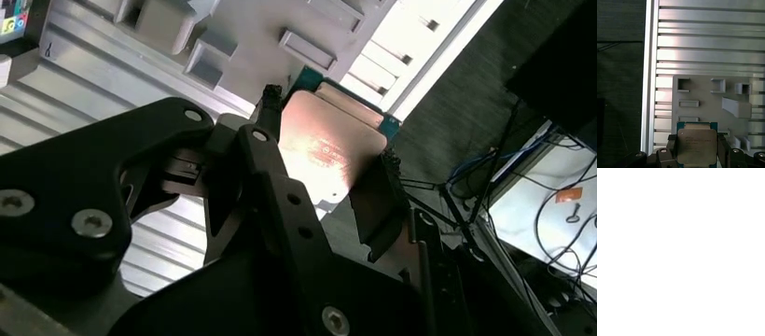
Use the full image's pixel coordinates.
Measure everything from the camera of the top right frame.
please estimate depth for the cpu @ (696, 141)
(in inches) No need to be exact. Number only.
6
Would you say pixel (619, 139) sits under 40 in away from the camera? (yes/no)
No
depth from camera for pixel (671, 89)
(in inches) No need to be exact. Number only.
16
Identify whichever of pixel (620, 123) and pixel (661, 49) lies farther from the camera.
pixel (620, 123)
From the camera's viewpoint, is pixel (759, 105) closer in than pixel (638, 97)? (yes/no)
Yes
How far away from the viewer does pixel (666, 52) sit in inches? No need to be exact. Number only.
16
